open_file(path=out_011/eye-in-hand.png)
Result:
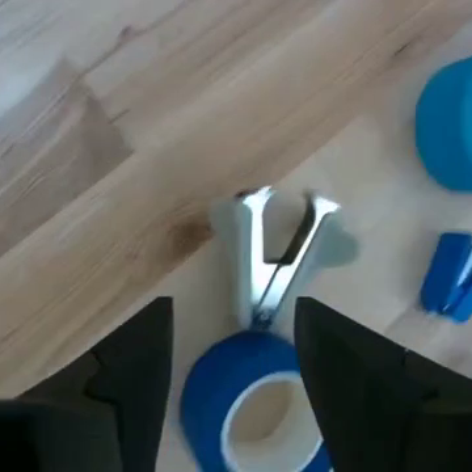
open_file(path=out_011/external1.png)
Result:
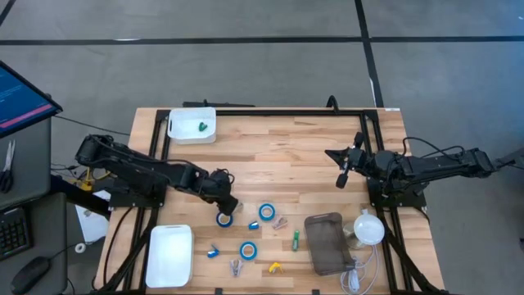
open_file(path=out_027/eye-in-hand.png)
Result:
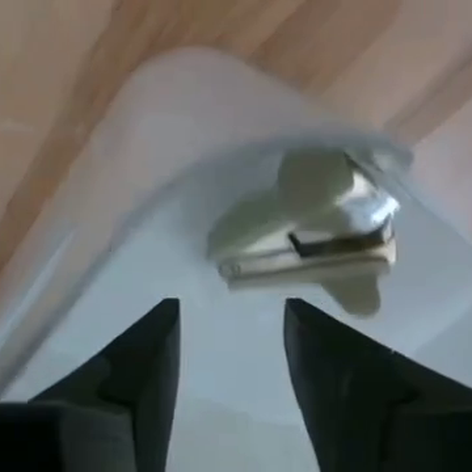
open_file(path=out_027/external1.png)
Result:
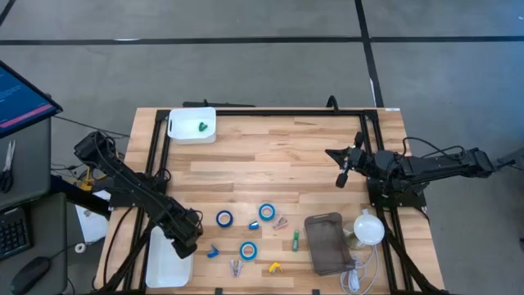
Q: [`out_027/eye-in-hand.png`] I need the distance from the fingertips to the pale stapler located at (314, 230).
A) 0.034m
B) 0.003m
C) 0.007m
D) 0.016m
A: A)
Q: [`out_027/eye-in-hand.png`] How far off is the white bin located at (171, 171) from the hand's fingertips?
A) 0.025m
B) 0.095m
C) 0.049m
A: C)
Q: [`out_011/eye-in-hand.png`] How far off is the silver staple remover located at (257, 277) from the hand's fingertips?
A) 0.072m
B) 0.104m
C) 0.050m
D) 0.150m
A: C)
